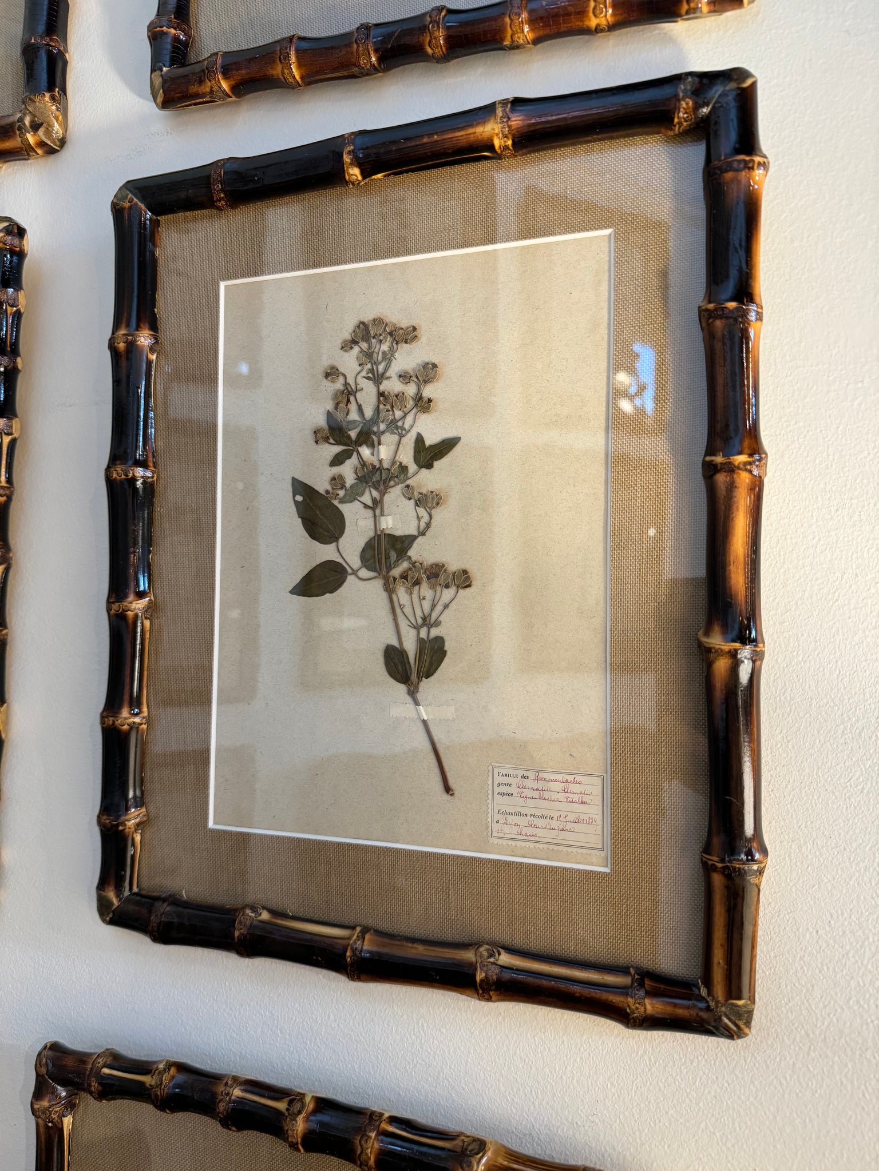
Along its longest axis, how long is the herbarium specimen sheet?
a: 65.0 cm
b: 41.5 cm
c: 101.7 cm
b
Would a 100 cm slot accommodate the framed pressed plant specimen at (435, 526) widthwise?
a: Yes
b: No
a
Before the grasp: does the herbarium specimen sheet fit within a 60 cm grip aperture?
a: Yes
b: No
a
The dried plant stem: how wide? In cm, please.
0.5 cm
